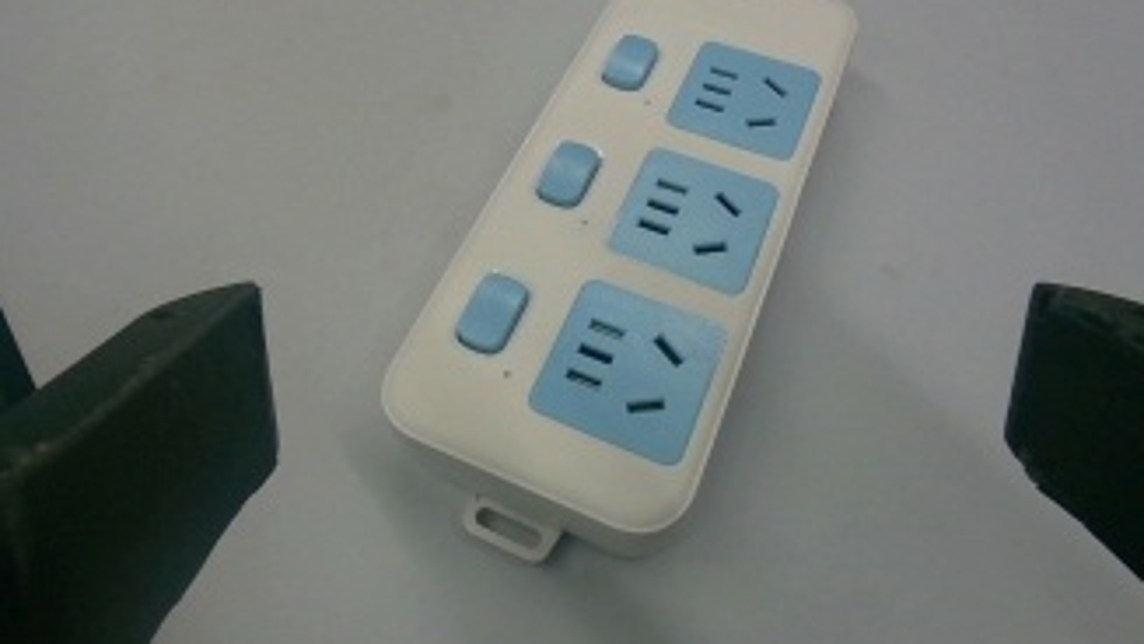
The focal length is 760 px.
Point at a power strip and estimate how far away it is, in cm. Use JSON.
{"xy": [561, 376], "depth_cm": 16.2}
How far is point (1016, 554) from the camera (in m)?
0.168
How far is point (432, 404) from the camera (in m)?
0.161
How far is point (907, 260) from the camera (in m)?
0.207
